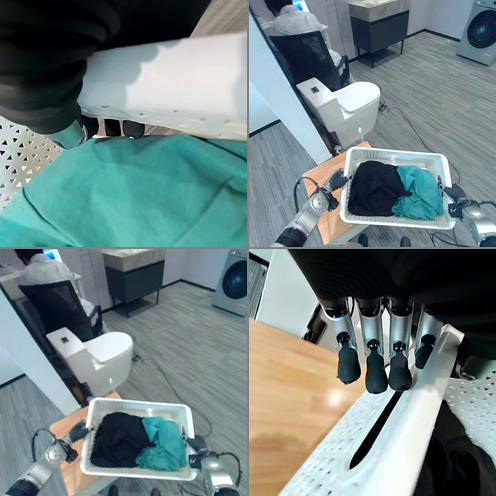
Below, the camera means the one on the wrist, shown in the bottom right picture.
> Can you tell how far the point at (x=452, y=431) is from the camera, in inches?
About 6.9 inches.
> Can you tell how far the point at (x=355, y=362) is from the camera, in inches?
About 4.4 inches.
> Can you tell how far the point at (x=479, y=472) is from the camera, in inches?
About 5.5 inches.
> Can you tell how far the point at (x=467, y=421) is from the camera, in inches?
About 8.3 inches.
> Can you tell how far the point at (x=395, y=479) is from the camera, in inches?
About 2.3 inches.
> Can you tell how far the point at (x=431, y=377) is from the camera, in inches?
About 3.5 inches.
